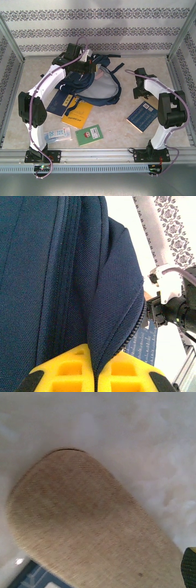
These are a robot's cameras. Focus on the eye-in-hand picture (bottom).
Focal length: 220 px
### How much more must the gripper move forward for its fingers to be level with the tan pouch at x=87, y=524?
43 millimetres in the pointing direction.

